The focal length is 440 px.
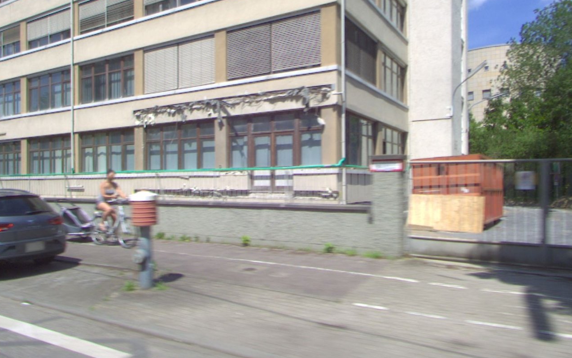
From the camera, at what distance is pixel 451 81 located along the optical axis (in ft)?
91.4

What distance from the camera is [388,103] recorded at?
25223 millimetres

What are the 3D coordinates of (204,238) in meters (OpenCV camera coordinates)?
(-2.00, 1.40, 10.74)

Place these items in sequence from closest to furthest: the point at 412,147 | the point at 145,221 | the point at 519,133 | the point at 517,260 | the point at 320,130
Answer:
1. the point at 145,221
2. the point at 517,260
3. the point at 320,130
4. the point at 412,147
5. the point at 519,133

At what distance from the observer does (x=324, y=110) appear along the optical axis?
62.7 ft

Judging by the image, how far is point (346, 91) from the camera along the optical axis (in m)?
19.6

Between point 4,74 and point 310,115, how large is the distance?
2523cm

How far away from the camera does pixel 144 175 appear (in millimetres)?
24355

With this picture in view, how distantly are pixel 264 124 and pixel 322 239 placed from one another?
12644mm

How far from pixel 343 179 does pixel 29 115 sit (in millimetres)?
23508

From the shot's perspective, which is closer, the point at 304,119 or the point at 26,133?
the point at 304,119

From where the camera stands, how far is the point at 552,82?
3367cm

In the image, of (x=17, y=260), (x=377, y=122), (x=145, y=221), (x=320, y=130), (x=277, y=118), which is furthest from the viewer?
(x=377, y=122)

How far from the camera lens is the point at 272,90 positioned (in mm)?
20318

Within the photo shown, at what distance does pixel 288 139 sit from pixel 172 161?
7.36 metres

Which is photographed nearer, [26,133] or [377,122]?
[377,122]

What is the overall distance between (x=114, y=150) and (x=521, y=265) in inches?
939

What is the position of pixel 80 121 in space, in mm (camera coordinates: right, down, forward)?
(-13003, -3508, 27240)

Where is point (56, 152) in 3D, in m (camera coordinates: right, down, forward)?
(-15.64, -1.70, 29.37)

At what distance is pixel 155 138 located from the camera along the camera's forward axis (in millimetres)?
24734

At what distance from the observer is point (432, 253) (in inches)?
332

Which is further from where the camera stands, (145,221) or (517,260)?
(517,260)

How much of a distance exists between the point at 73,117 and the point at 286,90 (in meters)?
15.4
